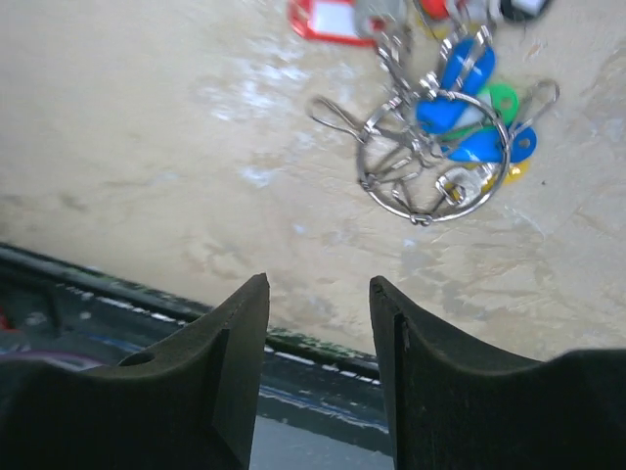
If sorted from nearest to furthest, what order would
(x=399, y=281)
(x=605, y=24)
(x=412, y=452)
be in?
1. (x=412, y=452)
2. (x=605, y=24)
3. (x=399, y=281)

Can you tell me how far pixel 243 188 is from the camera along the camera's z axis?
0.858 feet

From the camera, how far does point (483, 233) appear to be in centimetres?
24.5

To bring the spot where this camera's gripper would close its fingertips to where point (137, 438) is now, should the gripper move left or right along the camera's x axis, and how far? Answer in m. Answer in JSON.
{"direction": "left", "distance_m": 0.022}

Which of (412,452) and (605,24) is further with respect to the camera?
(605,24)

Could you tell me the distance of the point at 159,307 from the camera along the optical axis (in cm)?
35.4

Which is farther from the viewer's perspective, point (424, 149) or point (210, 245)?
point (210, 245)

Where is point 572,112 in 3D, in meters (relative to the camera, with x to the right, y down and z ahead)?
(0.130, -0.066, 0.194)

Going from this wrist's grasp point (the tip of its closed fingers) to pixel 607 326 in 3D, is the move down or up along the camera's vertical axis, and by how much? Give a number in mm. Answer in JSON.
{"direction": "down", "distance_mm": 45}

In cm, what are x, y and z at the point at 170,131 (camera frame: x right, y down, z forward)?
(-9.6, -7.0, 24.7)

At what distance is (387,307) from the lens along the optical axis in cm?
10.4

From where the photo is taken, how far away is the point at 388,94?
0.21m

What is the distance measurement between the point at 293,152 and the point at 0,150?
228 mm

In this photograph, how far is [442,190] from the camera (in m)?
0.23

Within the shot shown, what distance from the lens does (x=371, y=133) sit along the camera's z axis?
22.2cm

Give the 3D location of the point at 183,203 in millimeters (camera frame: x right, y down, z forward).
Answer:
(-99, -27, 279)

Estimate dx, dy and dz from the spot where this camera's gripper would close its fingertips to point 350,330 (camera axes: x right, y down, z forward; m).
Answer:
(0.027, 0.060, 0.173)

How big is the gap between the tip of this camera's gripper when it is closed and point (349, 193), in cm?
11.0

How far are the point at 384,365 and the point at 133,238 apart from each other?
267mm

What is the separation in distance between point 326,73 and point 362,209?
0.283 feet

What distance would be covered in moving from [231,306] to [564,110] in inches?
7.65

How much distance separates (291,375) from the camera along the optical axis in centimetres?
36.6

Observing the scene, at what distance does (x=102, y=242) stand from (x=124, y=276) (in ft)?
0.12

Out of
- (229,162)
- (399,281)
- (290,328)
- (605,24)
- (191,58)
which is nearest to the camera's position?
(605,24)

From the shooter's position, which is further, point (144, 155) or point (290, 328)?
point (290, 328)

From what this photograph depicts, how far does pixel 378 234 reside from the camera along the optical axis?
0.858 ft

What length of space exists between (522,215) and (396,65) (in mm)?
118
